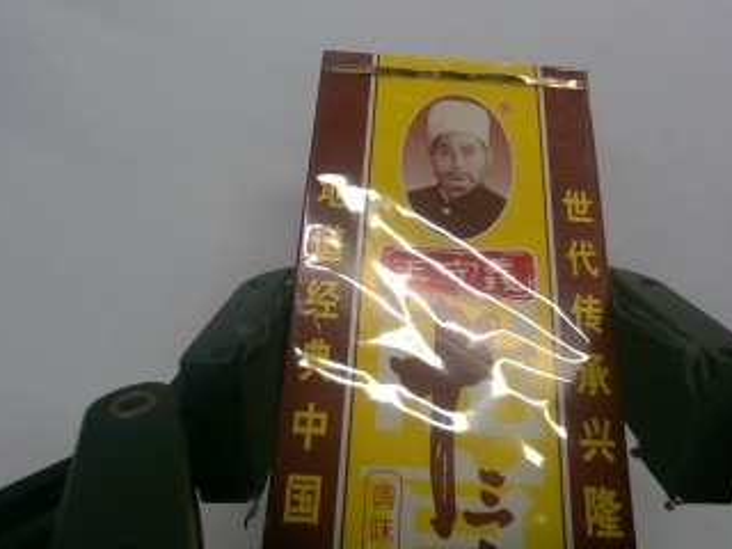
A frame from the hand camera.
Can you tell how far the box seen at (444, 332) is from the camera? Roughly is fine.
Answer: ~8 cm
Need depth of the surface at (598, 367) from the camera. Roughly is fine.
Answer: ~8 cm
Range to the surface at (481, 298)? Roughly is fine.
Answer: ~8 cm
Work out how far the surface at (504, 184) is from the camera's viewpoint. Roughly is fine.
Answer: ~9 cm
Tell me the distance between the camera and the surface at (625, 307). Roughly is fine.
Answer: ~8 cm
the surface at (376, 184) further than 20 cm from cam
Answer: no
